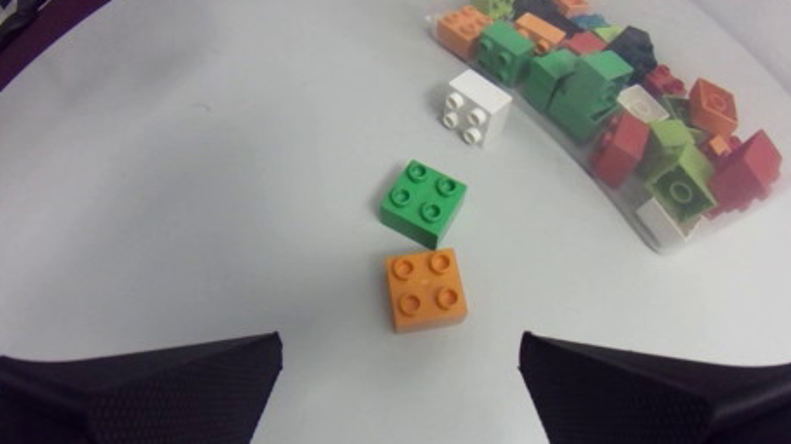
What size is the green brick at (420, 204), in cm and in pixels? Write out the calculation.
Actual span ≈ 3.5 cm
Edges: (404, 235), (437, 172)
Span in the image = √((437 - 404)² + (235 - 172)²) = 71 px
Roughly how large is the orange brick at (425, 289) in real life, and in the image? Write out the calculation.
Actual span ≈ 3.1 cm
Edges: (389, 295), (461, 284)
Span in the image = √((461 - 389)² + (295 - 284)²) = 73 px
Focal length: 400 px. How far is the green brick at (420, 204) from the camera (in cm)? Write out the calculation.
Distance = focal length × actual span / span in the image = 400 × 3.5 / 71 = 19.7 cm
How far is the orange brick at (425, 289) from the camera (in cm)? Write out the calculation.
Distance = focal length × actual span / span in the image = 400 × 3.1 / 73 = 17.0 cm
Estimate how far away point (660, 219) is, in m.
0.182
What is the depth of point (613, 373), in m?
0.063
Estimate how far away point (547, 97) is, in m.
0.208
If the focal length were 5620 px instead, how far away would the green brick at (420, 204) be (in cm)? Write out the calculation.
Distance = focal length × actual span / span in the image = 5620 × 3.5 / 71 = 277.0 cm
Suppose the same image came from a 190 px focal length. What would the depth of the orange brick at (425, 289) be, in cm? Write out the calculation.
Distance = focal length × actual span / span in the image = 190 × 3.1 / 73 = 8.1 cm
